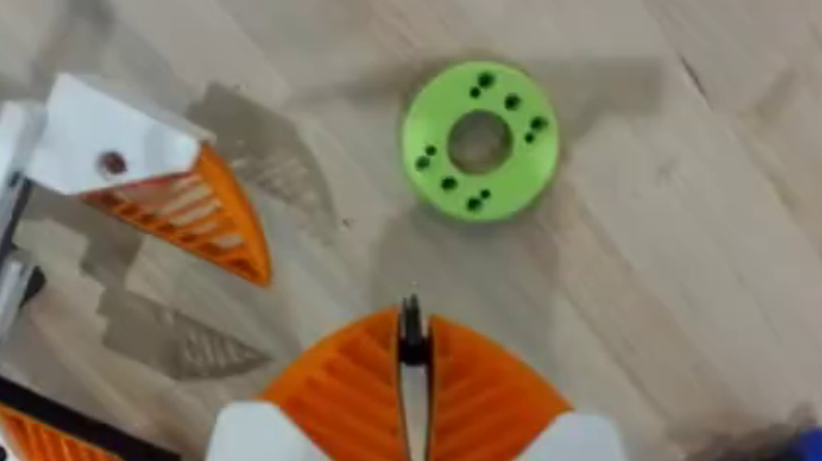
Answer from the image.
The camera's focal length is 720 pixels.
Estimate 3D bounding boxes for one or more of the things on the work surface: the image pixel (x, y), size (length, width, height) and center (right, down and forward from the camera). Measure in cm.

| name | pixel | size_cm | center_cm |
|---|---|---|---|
| green plastic ring | [505, 91] | [8.7, 8.5, 2.1] | [3.9, -5.0, 42.5] |

